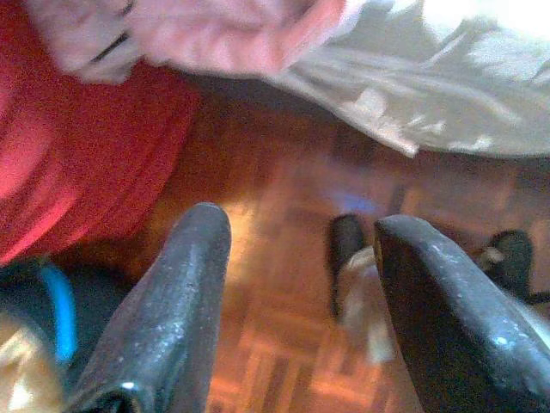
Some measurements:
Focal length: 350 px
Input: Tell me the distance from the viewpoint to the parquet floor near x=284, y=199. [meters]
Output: 0.635 m
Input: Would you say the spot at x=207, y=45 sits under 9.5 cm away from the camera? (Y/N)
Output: N
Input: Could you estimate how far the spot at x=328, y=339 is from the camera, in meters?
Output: 0.633 m
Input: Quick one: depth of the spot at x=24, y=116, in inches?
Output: 12.4 in
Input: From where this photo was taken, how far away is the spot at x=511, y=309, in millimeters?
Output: 58 mm
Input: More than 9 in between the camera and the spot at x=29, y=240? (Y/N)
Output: Y
